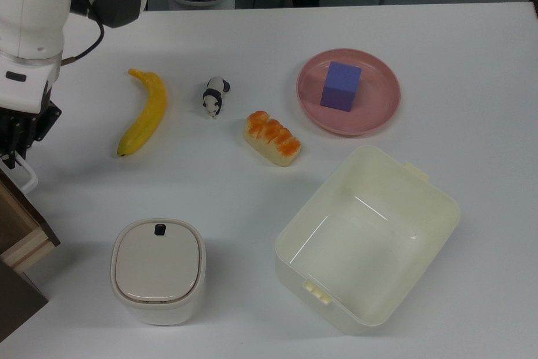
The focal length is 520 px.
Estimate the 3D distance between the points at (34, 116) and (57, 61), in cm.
9.0
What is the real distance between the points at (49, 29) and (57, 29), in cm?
1.4
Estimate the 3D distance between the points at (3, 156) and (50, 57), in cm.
21.2
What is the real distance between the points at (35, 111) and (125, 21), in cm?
16.8
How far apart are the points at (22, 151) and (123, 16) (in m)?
0.261
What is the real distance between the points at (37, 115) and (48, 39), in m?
0.124
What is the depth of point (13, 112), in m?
0.660
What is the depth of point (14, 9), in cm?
54.5
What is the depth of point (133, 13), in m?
0.657
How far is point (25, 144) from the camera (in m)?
0.750
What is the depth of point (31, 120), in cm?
71.1
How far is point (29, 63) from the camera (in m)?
0.600
